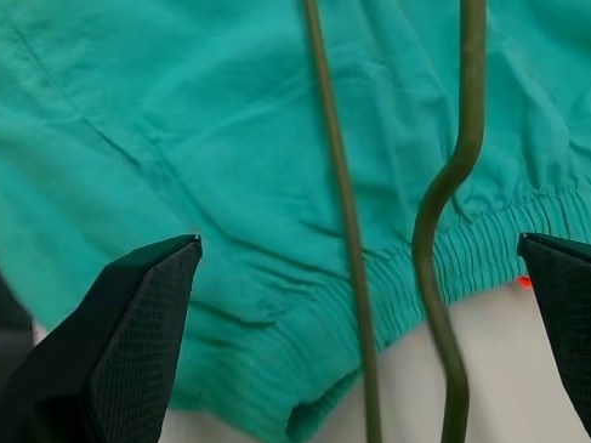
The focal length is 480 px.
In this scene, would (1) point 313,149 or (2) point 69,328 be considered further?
(1) point 313,149

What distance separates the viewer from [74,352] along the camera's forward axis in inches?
2.47

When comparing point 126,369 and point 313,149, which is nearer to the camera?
point 126,369

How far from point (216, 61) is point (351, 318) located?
0.328 ft

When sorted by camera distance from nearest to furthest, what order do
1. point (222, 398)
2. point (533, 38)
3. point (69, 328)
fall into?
point (69, 328)
point (222, 398)
point (533, 38)

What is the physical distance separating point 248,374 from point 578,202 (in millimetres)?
128

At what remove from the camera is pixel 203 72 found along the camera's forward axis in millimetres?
167

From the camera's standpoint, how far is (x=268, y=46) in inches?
6.74

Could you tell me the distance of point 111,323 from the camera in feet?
0.220

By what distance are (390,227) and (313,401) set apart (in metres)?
0.061

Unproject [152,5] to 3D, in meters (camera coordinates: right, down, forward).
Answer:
(-0.052, -0.078, 0.172)

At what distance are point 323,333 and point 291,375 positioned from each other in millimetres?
16

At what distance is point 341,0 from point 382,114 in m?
0.049

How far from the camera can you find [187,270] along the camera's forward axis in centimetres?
9.8

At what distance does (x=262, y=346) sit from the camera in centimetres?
14.6

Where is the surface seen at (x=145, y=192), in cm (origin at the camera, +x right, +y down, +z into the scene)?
(-4.8, -0.9, 15.5)

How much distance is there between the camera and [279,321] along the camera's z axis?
0.149 meters

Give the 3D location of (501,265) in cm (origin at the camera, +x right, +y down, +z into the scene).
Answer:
(7.1, 1.5, 16.2)

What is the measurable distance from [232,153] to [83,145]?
1.90 inches

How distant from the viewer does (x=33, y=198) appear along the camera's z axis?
0.500 ft

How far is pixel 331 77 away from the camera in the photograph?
0.173 meters

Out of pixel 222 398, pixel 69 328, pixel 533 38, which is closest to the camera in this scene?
pixel 69 328

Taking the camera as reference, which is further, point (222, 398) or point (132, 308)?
point (222, 398)
